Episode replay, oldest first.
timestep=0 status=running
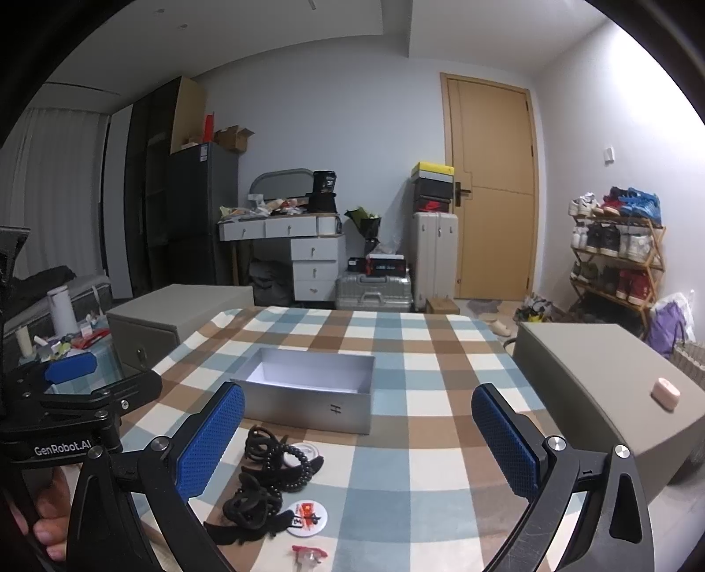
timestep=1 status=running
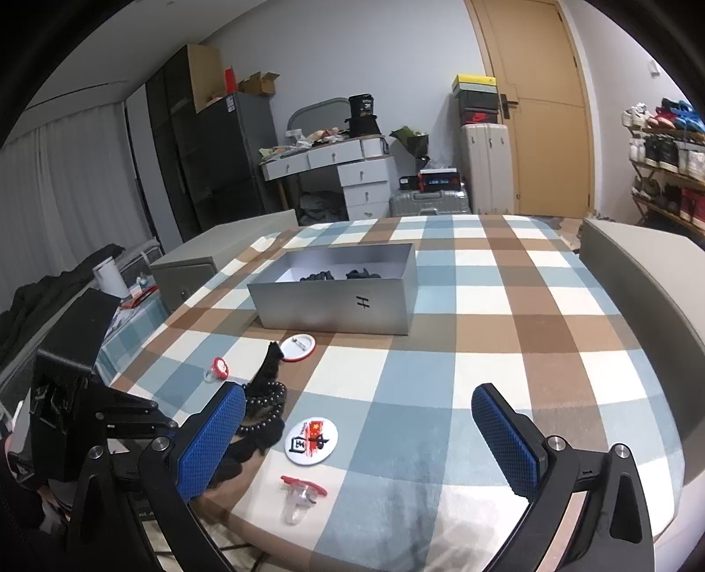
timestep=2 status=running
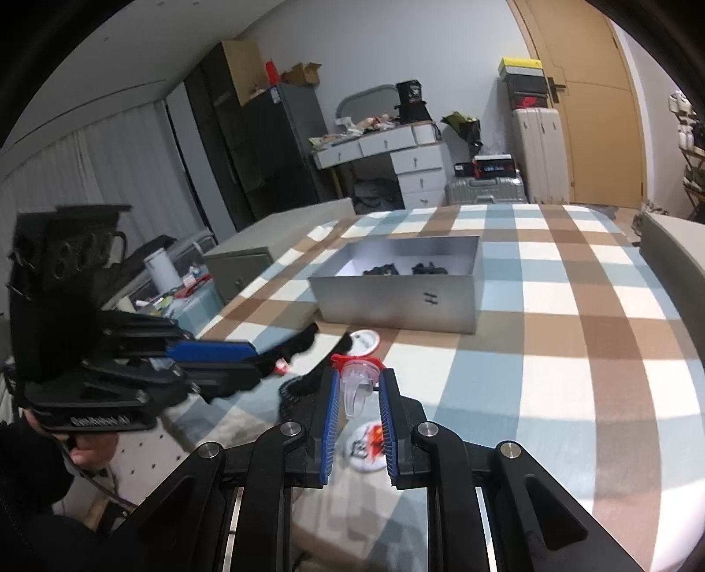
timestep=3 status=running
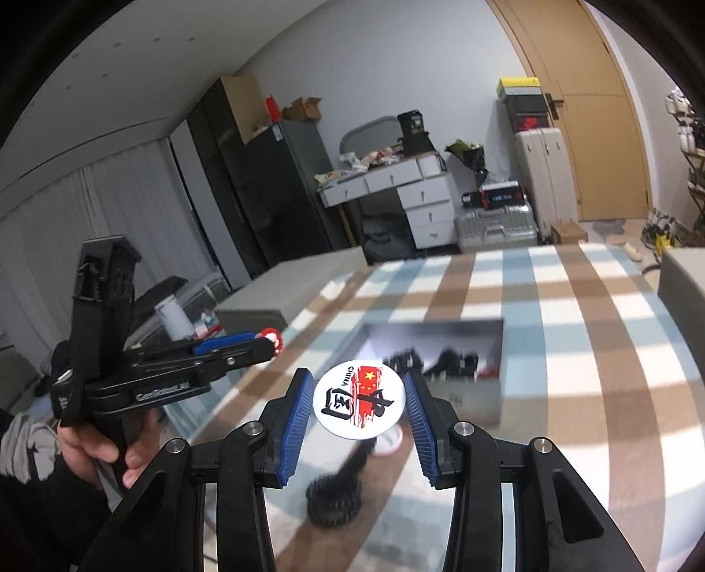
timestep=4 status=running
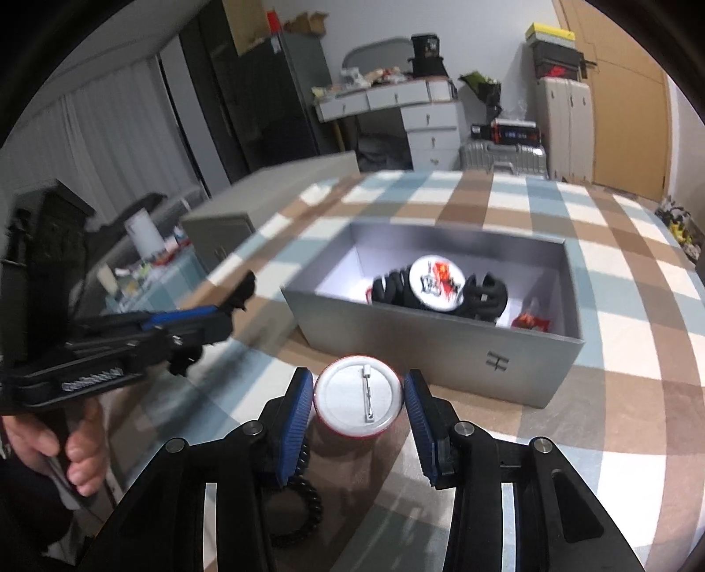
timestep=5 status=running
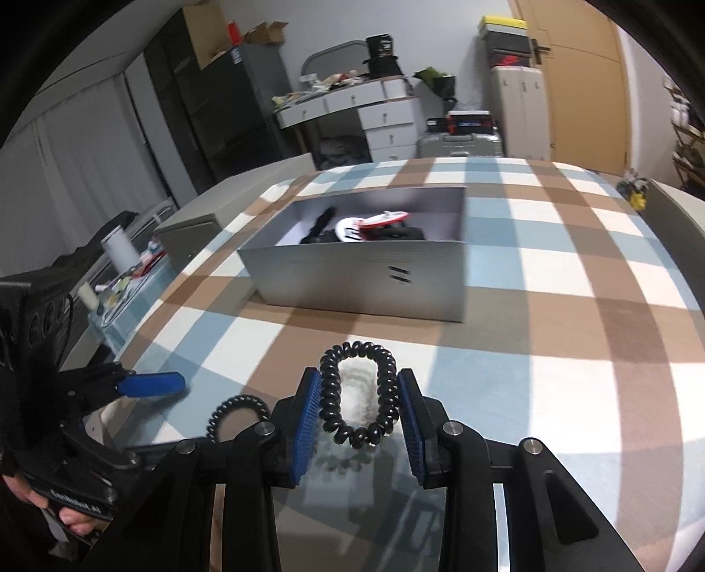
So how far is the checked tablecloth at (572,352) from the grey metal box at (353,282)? about 0.16 metres
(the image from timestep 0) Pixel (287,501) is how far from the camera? about 0.21 metres
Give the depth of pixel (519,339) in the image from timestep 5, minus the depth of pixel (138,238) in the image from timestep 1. -2.32 metres
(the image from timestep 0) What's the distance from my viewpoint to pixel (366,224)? about 2.00 metres
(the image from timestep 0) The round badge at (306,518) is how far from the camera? about 0.19 metres
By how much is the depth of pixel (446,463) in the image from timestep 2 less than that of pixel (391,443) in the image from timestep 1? 0.11 metres
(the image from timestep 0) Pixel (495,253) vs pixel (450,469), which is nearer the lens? pixel (450,469)
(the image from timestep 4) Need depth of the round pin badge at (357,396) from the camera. about 0.12 metres
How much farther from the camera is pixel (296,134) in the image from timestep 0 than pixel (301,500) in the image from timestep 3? 1.81 metres
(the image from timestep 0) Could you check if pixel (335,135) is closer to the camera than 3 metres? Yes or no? yes
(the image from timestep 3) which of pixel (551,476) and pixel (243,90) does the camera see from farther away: pixel (243,90)
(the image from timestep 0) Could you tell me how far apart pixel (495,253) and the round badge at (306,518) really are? about 2.45 metres
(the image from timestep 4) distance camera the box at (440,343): about 0.14 metres
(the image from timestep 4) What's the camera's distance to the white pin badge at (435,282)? about 0.18 metres
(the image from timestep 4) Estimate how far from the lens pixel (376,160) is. about 1.77 metres
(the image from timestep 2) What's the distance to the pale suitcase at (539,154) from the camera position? about 1.15 metres
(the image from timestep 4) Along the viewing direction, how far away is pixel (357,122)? about 1.86 metres
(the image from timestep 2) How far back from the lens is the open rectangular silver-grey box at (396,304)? about 0.27 metres
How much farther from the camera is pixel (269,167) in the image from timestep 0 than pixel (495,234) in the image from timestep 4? 1.96 metres
